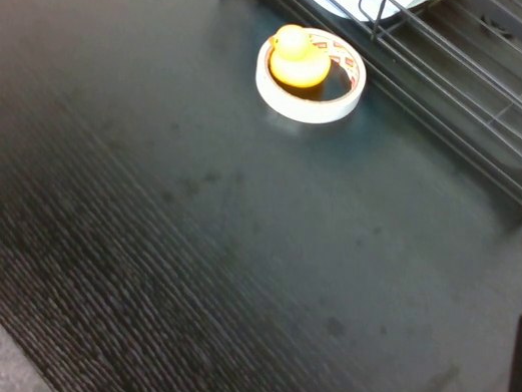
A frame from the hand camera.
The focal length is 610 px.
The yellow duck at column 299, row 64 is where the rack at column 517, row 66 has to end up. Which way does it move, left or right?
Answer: Left.
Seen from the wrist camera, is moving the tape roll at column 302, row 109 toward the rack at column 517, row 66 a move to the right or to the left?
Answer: Right.
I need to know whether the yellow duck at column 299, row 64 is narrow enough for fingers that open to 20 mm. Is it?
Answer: No.
